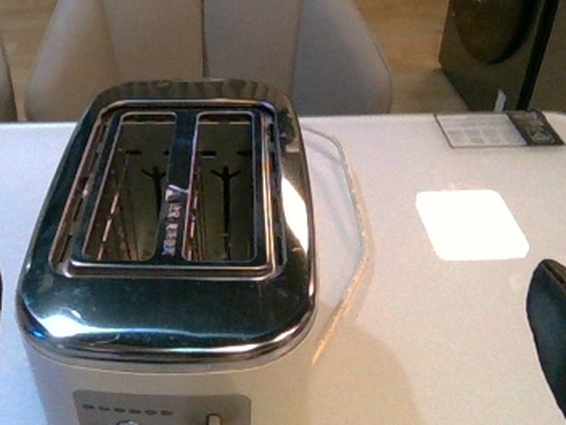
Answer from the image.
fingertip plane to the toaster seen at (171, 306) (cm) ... 14.0
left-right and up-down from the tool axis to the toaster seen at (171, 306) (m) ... left: 0.027, down: 0.147
